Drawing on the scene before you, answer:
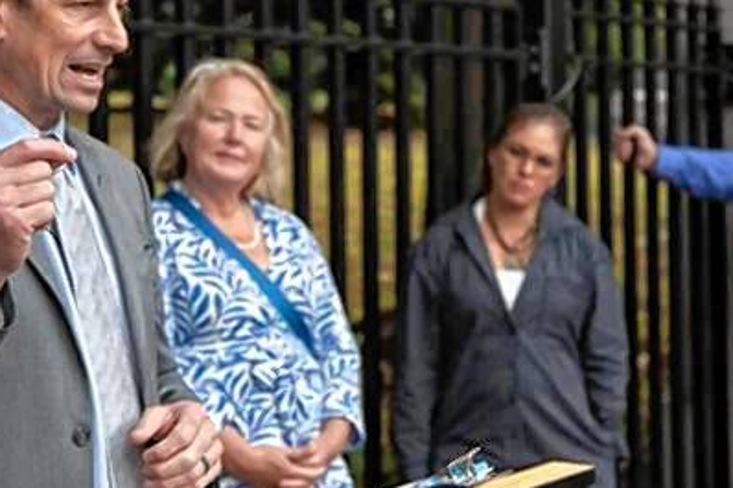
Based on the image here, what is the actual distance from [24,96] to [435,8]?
123 inches

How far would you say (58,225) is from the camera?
293cm

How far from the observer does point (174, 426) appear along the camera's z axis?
9.55ft

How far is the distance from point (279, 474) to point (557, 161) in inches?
50.6

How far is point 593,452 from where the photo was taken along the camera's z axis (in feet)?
17.8

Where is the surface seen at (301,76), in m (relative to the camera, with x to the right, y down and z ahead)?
(-0.17, -0.44, 5.39)

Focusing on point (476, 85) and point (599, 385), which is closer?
point (599, 385)

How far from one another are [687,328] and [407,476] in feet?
7.04

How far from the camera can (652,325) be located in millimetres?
6697

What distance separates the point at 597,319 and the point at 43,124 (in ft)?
9.23

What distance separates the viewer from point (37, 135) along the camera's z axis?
2.87 m

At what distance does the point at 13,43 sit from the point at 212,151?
191 centimetres

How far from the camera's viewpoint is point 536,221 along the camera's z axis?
5.49m

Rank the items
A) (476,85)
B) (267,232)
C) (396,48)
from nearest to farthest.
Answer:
(267,232)
(396,48)
(476,85)

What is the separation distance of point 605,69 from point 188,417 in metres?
3.73

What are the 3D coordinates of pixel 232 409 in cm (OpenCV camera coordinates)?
(-30, 37, 462)

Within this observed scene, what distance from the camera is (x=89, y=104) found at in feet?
9.22

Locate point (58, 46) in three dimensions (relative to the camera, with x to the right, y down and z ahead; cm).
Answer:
(-41, -26, 278)

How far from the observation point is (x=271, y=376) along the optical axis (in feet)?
15.2

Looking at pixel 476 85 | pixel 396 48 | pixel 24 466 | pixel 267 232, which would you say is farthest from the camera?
pixel 476 85

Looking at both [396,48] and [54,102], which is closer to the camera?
[54,102]

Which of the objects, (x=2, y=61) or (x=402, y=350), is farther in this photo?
(x=402, y=350)

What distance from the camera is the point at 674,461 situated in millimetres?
6860
